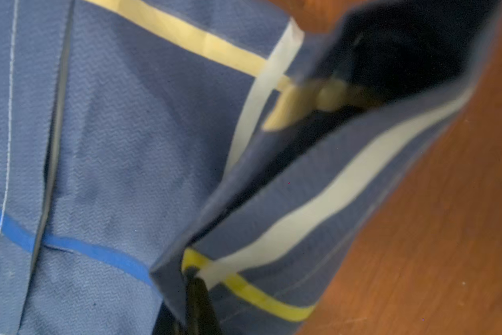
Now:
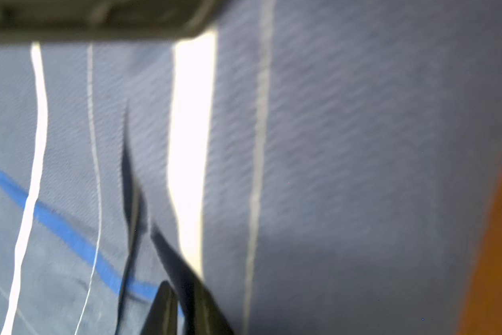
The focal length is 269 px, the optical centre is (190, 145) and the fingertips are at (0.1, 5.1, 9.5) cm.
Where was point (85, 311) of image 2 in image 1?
out of view
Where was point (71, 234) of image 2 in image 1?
out of view
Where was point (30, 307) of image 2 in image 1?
out of view
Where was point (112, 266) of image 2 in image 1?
[23, 226]
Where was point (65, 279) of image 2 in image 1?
out of view
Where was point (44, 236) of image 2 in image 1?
out of view
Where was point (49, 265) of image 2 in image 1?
out of view
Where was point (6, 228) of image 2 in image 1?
out of view
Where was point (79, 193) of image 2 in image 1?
out of view
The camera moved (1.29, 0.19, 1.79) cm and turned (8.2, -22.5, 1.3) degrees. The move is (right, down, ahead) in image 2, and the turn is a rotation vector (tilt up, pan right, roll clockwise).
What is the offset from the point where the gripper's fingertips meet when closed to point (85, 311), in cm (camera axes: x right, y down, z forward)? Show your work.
Match in image 1: out of view, so can't triangulate
Depth by eye ≈ 13.2 cm
Right of the camera ≈ -5.2 cm
Down from the camera ≈ 7.6 cm
Offset = (right, down, depth) − fingertips = (-5.2, 7.6, 13.2) − (0.1, 5.1, 9.5) = (-5.3, 2.5, 3.7) cm
Between the fingers? no
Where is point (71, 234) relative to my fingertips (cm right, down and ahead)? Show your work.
Match in image 1: out of view, so can't triangulate
Depth by eye ≈ 13.2 cm
Right of the camera ≈ -5.9 cm
Down from the camera ≈ 4.1 cm
Offset = (right, down, depth) − fingertips = (-5.9, 4.1, 13.2) − (0.1, 5.1, 9.5) = (-6.0, -1.0, 3.7) cm
Between the fingers? no
